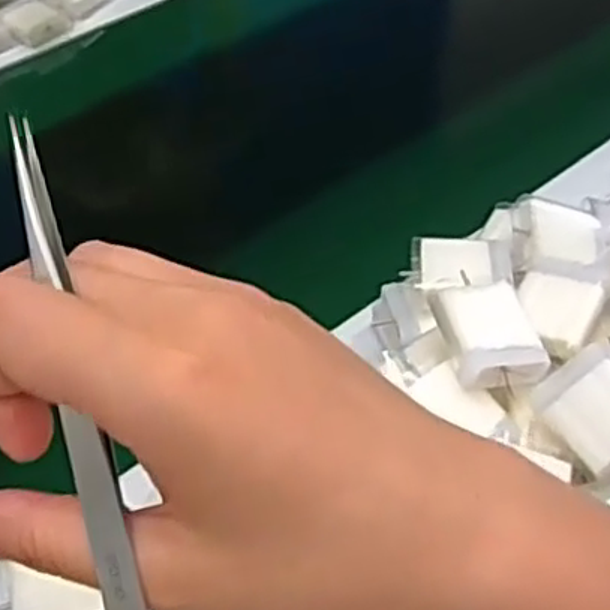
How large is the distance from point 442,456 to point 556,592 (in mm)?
41

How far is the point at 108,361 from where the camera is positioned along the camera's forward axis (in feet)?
0.620

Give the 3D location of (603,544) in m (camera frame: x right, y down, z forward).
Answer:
(0.076, 0.061, 0.235)

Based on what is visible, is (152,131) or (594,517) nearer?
(594,517)

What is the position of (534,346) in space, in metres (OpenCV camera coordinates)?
(0.104, 0.019, 0.413)

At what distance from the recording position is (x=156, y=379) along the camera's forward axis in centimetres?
18.8

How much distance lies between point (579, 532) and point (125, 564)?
0.111 metres

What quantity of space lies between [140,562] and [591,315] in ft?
0.955

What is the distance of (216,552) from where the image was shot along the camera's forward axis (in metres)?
0.202

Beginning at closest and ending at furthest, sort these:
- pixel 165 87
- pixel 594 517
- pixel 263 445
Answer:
1. pixel 263 445
2. pixel 594 517
3. pixel 165 87

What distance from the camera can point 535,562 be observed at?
0.216 meters

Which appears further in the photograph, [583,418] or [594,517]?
[583,418]

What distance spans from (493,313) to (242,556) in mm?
249

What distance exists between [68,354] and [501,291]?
0.928 feet

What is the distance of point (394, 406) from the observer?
8.82 inches

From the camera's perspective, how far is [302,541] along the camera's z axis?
200mm

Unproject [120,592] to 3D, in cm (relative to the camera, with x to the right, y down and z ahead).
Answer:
(-4.1, 6.4, 20.9)

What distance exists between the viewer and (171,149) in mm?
1044

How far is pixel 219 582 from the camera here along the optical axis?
0.203m

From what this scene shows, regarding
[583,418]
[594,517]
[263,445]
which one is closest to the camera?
[263,445]

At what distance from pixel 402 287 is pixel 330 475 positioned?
0.289 m

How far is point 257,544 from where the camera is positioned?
0.655ft

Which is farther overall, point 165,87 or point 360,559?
point 165,87
